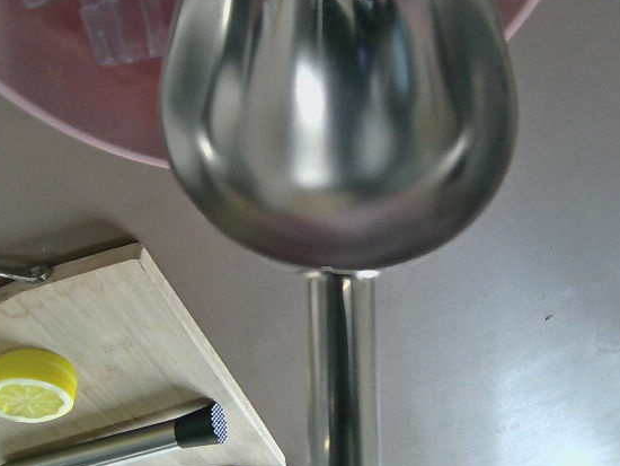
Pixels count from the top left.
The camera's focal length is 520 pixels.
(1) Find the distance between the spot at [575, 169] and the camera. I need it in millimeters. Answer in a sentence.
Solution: The estimated depth of the spot at [575, 169] from the camera is 341 millimeters.
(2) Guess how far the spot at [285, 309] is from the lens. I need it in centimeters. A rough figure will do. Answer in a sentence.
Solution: The distance between the lens and the spot at [285, 309] is 39 centimeters.
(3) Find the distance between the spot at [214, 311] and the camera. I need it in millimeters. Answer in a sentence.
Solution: The range from the camera to the spot at [214, 311] is 381 millimeters.
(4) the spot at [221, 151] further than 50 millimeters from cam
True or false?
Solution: True
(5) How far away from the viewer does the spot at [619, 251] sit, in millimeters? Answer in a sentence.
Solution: The spot at [619, 251] is at a depth of 403 millimeters.
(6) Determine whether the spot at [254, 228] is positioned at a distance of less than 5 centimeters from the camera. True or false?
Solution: False
